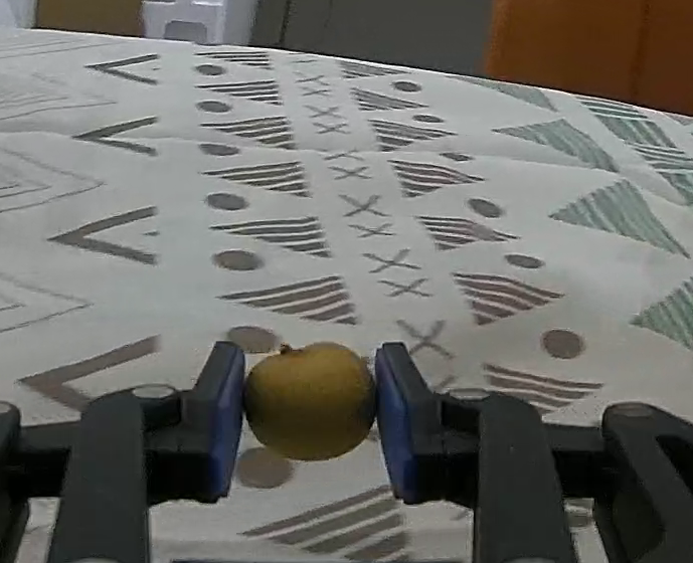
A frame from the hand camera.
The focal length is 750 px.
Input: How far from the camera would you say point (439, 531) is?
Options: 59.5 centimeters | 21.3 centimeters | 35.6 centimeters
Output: 21.3 centimeters
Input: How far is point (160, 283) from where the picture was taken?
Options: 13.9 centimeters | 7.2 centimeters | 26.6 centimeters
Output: 26.6 centimeters
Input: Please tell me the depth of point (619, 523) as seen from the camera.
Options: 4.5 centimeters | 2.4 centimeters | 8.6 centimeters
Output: 8.6 centimeters
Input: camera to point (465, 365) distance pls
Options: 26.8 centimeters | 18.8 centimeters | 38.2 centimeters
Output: 26.8 centimeters
